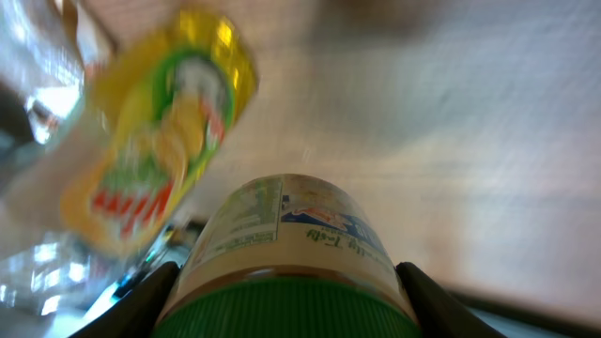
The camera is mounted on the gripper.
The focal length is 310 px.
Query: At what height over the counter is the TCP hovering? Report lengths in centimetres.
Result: 9.6 centimetres
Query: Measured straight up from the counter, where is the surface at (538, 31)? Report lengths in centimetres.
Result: 0.0 centimetres
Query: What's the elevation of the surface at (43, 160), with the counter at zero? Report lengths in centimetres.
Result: 9.6 centimetres
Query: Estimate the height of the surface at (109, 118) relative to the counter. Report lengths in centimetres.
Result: 7.2 centimetres
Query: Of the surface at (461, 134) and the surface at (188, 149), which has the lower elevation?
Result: the surface at (461, 134)
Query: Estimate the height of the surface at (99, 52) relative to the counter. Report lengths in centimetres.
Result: 1.6 centimetres
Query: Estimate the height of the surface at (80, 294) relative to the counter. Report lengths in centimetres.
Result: 12.8 centimetres
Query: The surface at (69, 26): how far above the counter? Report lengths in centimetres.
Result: 1.9 centimetres
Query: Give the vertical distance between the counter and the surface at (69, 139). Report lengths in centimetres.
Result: 8.5 centimetres
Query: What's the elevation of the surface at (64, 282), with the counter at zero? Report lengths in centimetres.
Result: 12.7 centimetres
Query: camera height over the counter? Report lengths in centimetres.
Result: 11.6 centimetres
